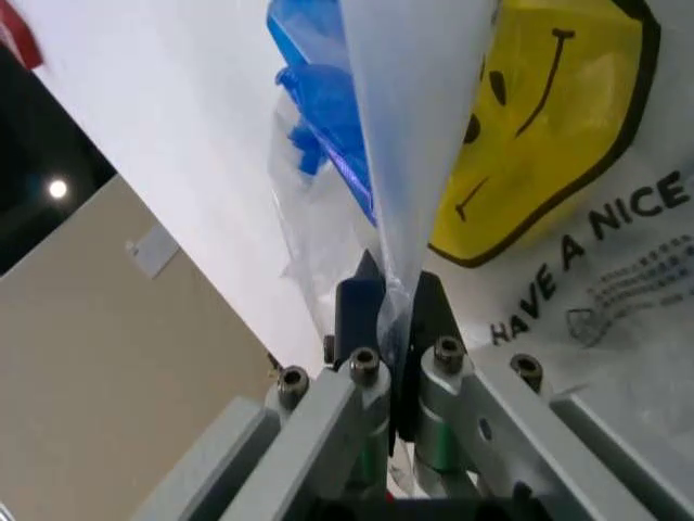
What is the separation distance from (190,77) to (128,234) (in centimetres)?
192.8

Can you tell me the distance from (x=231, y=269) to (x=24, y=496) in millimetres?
1775

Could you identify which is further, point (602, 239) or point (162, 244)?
point (162, 244)

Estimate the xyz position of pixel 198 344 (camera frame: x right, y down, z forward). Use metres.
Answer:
(-0.863, 0.364, 2.088)

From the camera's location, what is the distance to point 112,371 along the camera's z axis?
6.296 ft

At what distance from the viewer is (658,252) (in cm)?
21.2

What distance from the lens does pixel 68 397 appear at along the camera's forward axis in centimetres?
183.2

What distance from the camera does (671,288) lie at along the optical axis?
21.4 cm

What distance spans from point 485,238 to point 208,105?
17.47 inches

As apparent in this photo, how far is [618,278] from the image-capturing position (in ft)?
0.759

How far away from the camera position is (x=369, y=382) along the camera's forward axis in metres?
0.091

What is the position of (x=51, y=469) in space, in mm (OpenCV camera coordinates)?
(-1464, 774, 1742)

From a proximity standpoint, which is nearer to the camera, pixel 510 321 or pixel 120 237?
pixel 510 321

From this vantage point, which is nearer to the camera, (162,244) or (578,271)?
(578,271)

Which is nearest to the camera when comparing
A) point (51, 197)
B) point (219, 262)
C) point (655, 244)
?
point (655, 244)

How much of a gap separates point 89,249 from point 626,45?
247.4 centimetres

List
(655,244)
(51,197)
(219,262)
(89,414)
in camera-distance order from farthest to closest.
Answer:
(51,197) > (89,414) > (219,262) > (655,244)

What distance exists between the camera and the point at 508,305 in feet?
0.925

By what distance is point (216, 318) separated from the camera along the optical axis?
2152 millimetres

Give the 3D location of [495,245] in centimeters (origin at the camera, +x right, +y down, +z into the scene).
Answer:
(11.3, -1.0, 26.3)

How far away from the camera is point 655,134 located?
0.638 feet

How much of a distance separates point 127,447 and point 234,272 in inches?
61.76

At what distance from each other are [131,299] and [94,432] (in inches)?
21.87
